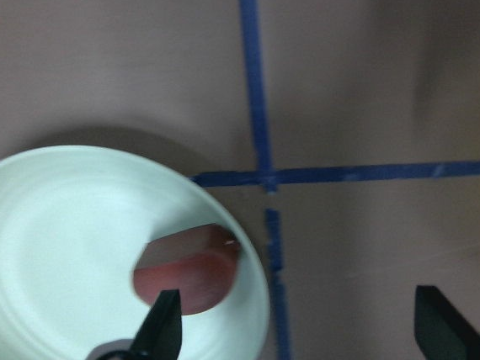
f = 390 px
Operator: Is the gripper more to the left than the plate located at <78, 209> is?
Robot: No.
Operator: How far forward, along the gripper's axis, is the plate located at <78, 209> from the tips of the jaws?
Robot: 8.3 centimeters.
